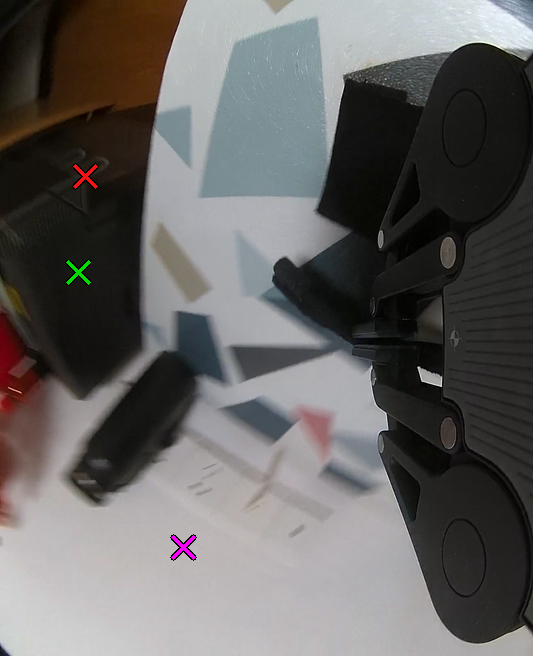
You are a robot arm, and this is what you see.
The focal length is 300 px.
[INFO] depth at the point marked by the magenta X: 375 mm
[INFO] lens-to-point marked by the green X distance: 259 mm
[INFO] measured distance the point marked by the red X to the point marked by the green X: 119 mm
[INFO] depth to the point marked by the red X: 258 mm
